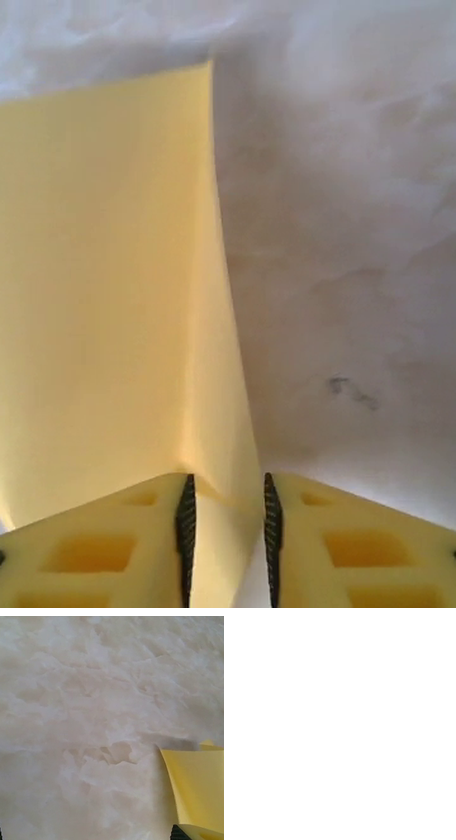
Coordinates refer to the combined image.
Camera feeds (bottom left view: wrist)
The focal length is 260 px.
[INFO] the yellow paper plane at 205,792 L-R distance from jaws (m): 0.121 right
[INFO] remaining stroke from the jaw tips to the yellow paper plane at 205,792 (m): 0.141
